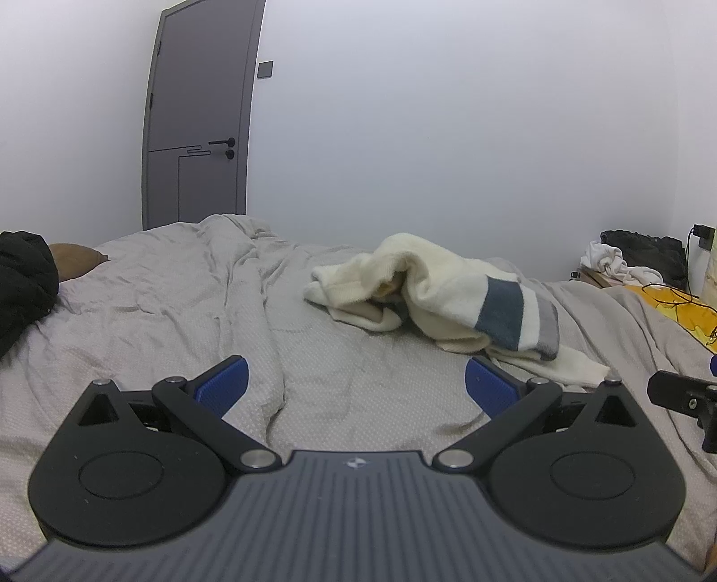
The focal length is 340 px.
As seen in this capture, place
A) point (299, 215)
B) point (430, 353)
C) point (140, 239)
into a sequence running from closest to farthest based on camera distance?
point (430, 353)
point (140, 239)
point (299, 215)

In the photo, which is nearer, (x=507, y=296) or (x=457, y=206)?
(x=507, y=296)

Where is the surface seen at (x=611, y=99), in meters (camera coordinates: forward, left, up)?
(0.994, -1.082, 0.802)

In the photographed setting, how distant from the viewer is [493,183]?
1.318m

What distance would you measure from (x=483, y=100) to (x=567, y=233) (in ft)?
2.201

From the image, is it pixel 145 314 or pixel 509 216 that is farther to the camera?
pixel 509 216

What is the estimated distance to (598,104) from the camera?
103.2cm

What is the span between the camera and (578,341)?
0.571 m

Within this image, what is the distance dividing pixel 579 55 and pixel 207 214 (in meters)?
2.132

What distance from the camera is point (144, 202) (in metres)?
2.018

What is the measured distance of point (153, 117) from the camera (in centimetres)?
177.8

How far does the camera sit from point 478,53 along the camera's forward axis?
1.145 m

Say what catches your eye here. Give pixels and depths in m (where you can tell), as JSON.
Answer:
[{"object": "cream sweater", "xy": [443, 295], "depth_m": 0.546}, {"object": "bed", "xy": [157, 313], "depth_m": 0.583}, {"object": "grey door", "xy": [197, 121], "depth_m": 1.685}, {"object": "black garment", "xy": [22, 286]}]

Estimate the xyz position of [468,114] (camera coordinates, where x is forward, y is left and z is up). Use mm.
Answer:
(1260, -456, 724)

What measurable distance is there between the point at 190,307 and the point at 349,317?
12.75 inches

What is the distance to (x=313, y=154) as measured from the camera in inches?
60.52

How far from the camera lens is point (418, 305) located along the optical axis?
0.558 m

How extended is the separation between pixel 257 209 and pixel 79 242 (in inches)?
46.50
